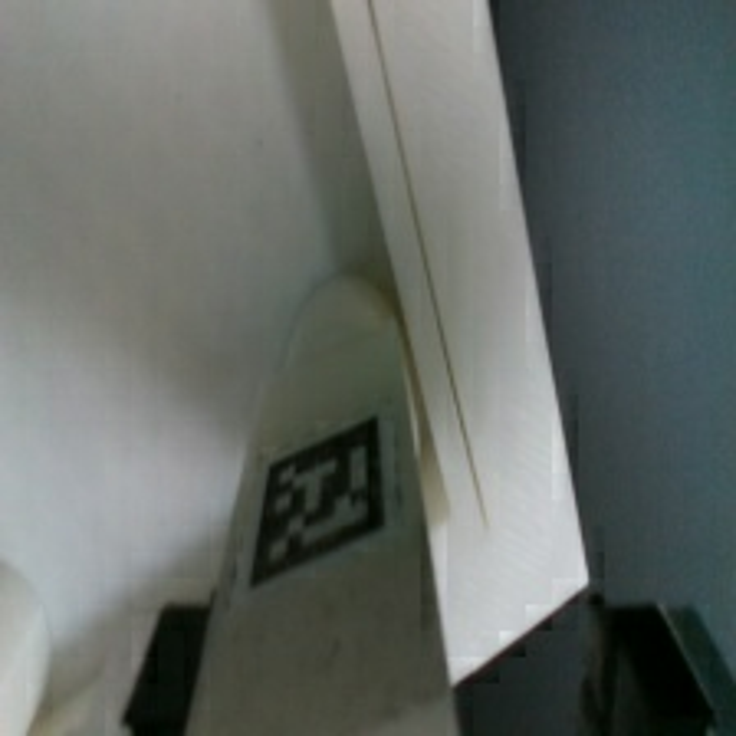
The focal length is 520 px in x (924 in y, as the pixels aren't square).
- the spot at pixel x=589, y=435/the spot at pixel x=264, y=520 farther from lens: the spot at pixel x=589, y=435
- depth to the spot at pixel x=21, y=468: 14 cm
- the spot at pixel x=271, y=50 depth (from camera): 12 cm
- depth reading for the spot at pixel x=264, y=336: 13 cm
- the spot at pixel x=635, y=340 depth from viewpoint: 15 cm
- the spot at pixel x=675, y=537 range from camera: 16 cm
